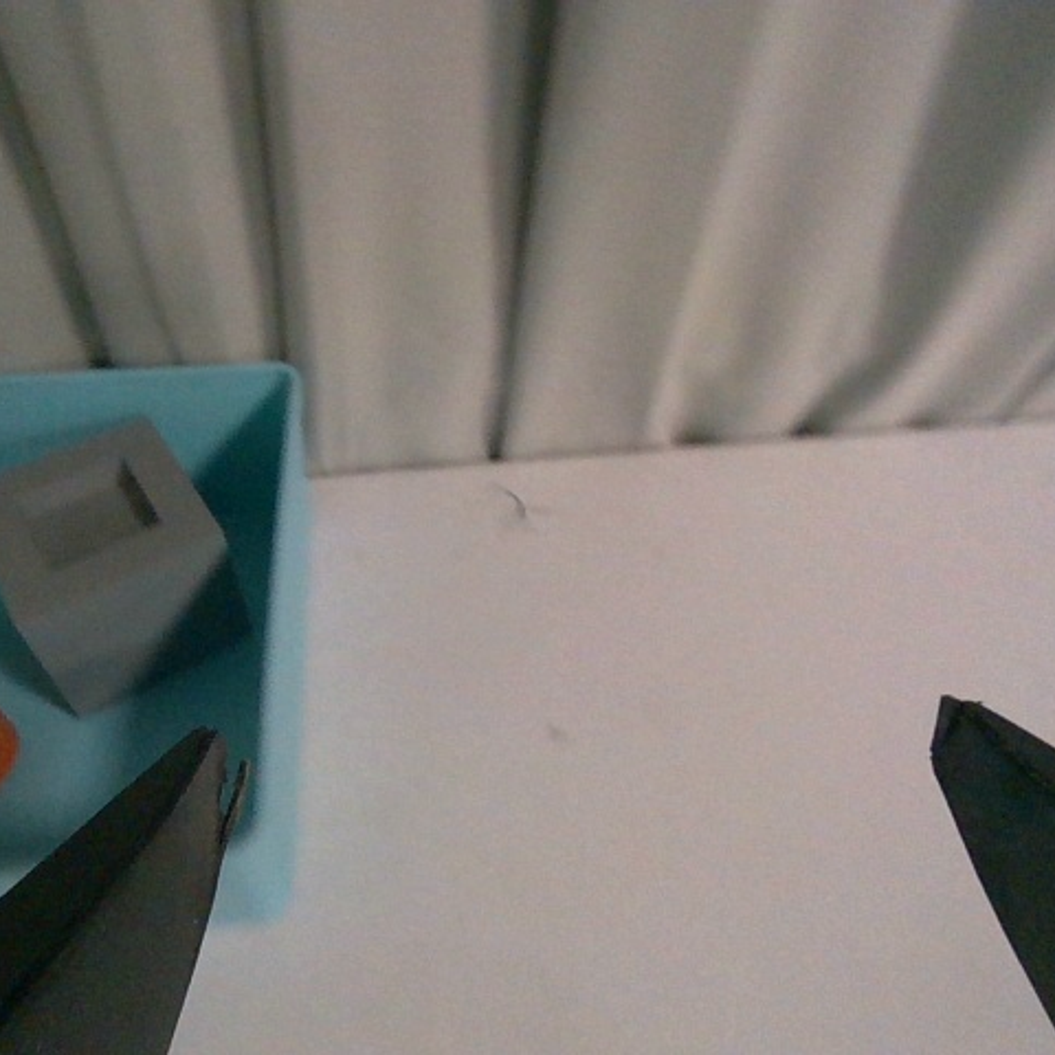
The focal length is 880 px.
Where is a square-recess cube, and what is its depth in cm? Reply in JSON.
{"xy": [104, 548], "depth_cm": 37.2}
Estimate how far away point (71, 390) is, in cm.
40.8
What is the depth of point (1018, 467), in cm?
53.2
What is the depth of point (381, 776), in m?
0.399
